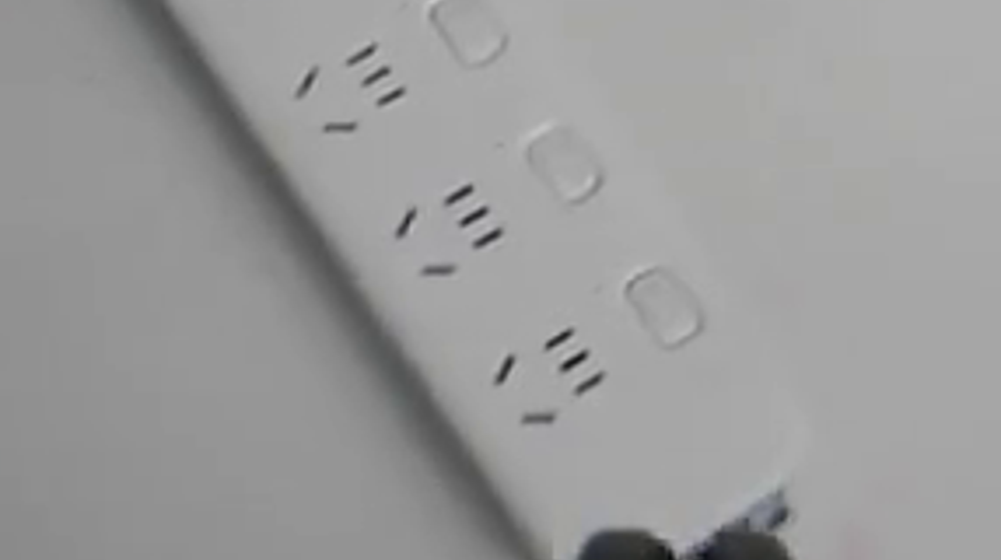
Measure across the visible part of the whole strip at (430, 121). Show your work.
Real span: about 6.8 cm
Edge pixels: (303, 206), (534, 53)
Span in the image = sqrt((534 - 303)^2 + (206 - 53)^2) = 277 px
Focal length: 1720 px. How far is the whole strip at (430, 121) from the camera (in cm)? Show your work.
Depth = focal length * real span / span in the image = 1720 * 6.8 / 277 = 42.2 cm
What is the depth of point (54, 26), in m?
0.431
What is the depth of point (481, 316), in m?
0.398
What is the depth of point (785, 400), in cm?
40.3
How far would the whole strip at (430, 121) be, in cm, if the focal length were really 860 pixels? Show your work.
Depth = focal length * real span / span in the image = 860 * 6.8 / 277 = 21.1 cm
